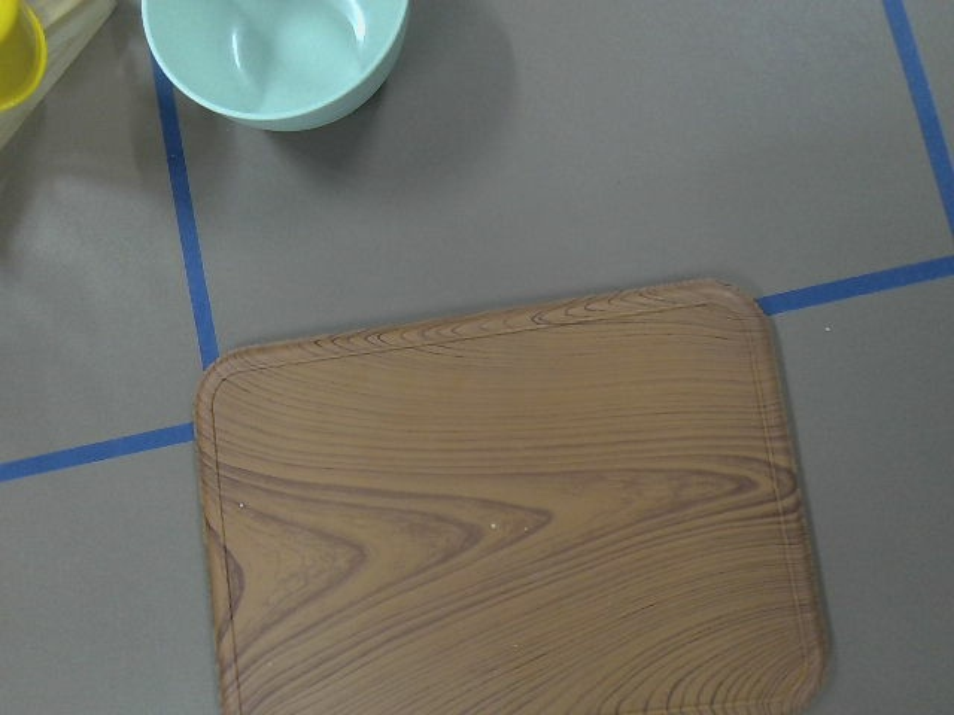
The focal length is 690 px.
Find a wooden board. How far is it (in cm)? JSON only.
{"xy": [528, 510], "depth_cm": 34.5}
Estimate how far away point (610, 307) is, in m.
0.351
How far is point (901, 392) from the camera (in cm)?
34.6
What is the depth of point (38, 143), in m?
0.400
